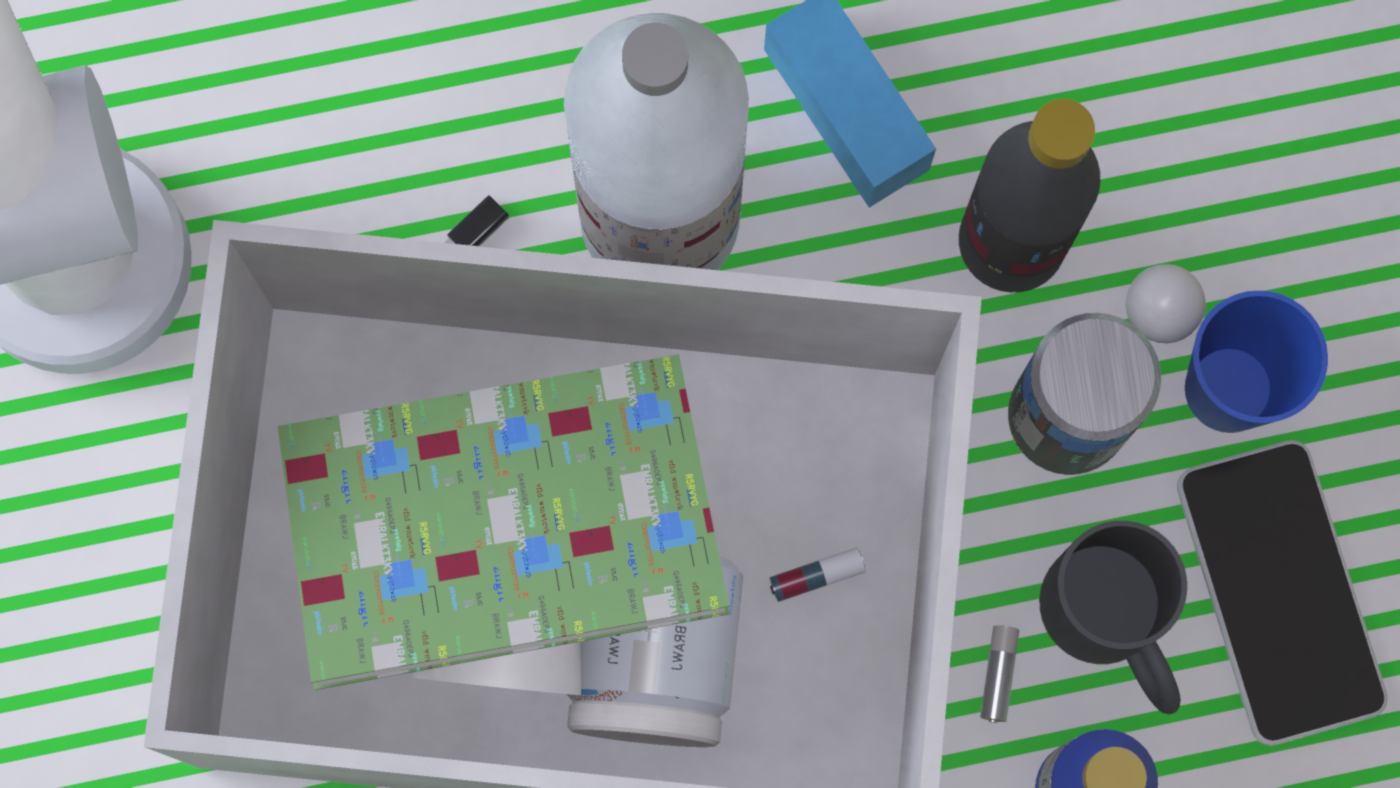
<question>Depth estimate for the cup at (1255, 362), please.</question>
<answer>The distance between the camera and the cup at (1255, 362) comes out to 5.5 ft.</answer>
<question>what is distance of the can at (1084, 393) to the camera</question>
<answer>The estimated depth of the can at (1084, 393) from the camera is 5.1 ft.</answer>
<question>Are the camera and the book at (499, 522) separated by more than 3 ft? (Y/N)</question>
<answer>Y</answer>
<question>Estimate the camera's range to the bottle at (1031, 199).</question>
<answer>The camera sees the bottle at (1031, 199) at a depth of 5.0 ft.</answer>
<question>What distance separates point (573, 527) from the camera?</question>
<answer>Point (573, 527) lies at roughly 5.0 ft from the camera.</answer>
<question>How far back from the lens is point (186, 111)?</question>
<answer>Point (186, 111) is at a depth of 5.6 ft.</answer>
